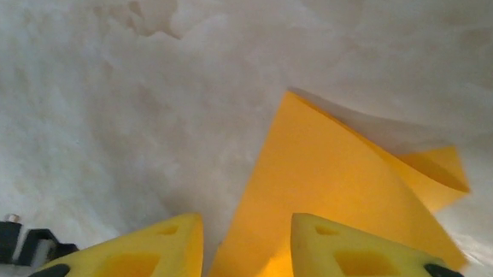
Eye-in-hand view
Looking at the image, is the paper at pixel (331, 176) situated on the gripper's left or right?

right

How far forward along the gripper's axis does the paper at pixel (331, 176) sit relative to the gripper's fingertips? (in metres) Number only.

0.049

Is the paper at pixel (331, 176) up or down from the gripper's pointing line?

down

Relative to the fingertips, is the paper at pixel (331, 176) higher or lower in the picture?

higher

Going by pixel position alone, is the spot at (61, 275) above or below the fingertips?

below

